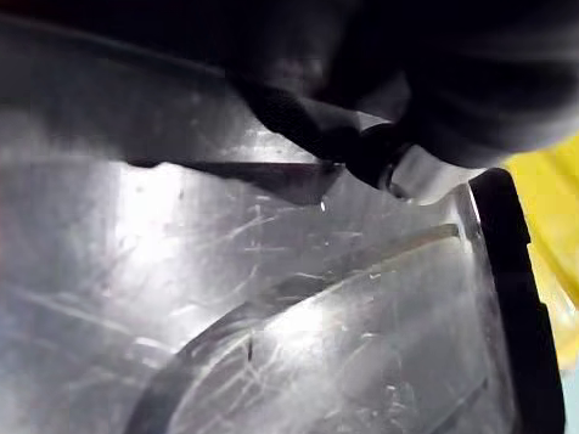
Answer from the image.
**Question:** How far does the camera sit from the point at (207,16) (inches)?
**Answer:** ~3.2in

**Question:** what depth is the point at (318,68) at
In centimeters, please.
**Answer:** ~10.0cm

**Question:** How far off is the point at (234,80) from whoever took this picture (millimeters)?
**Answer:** ~93mm

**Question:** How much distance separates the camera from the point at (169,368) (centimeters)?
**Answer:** ~9.3cm

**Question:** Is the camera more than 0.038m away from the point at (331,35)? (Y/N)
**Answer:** Y

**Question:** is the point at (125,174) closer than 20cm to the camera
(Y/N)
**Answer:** Y

